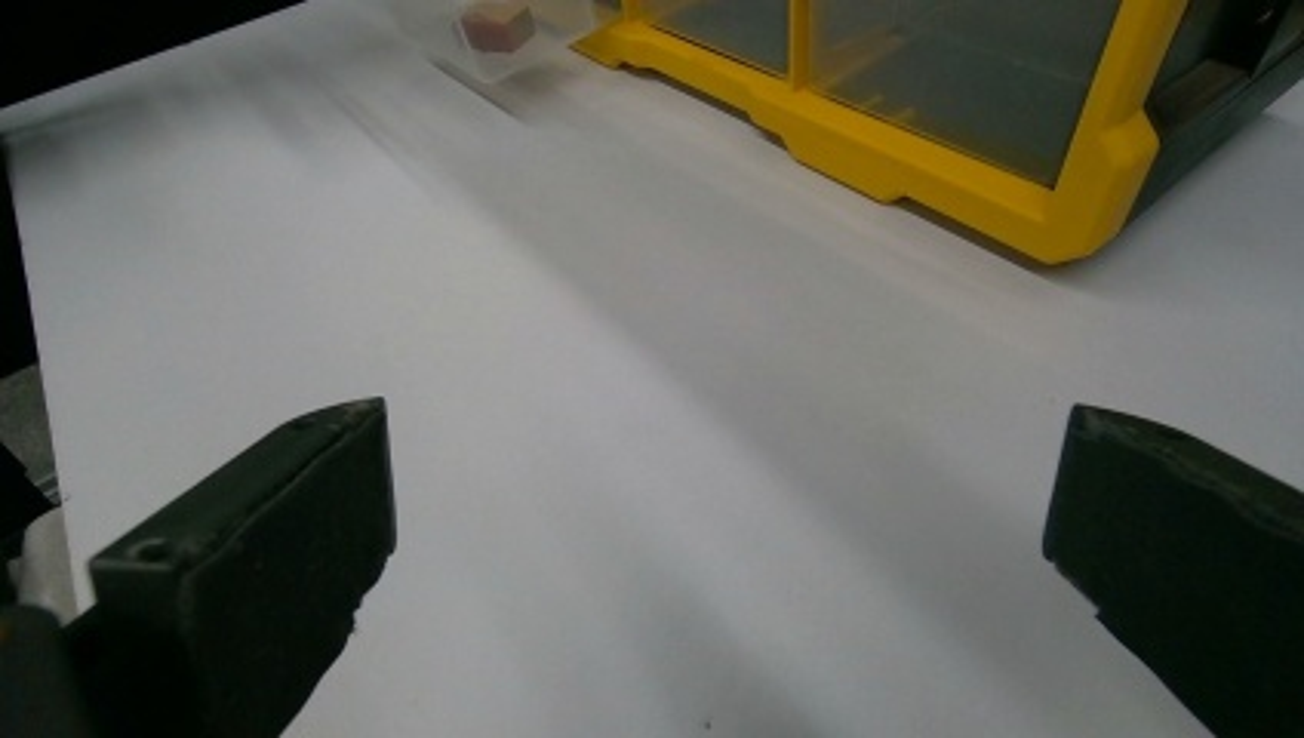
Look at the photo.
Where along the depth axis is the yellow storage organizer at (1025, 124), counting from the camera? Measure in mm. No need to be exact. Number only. 215
